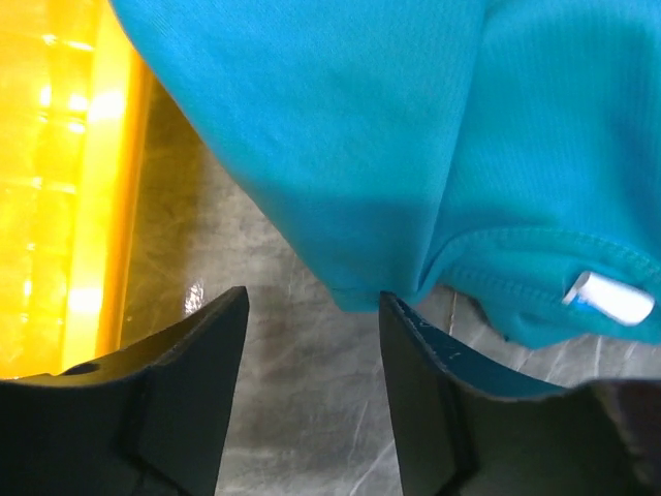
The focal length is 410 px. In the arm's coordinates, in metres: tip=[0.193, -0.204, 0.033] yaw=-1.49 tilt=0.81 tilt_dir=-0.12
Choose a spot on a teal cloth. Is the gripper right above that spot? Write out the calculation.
Teal cloth: at (467, 145)
Going straight down, the gripper lands at: (304, 286)
Error right in the image ≈ 0.037 m
Error up in the image ≈ 0.051 m
Image right, in the arm's axes = (cos(yaw), sin(yaw)) = (cos(-1.49), sin(-1.49)) = (0.081, -0.997)
Image up, in the arm's axes = (-sin(yaw), cos(yaw)) = (0.997, 0.081)
Move = error right × image right + error up × image up = 0.037 × (0.081, -0.997) + 0.051 × (0.997, 0.081) = (0.054, -0.033) m
Target = tip + move = (0.193, -0.204) + (0.054, -0.033) = (0.247, -0.237) m
Length of the move = √(0.054² + (-0.033)²) = 0.063 m
Lined up (within 0.02 m)? 0.063 ≥ 0.02, so no
